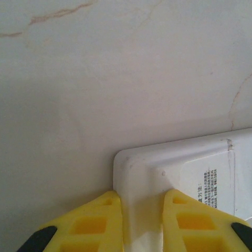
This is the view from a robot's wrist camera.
### If you want to line up with the remote control at <208, 168>, is it a left or a right move? Answer in JSON.
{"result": "right"}

### how much further forward from fingertips to the remote control at <208, 168>
Measure in m. Answer in JSON.
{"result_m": 0.014}

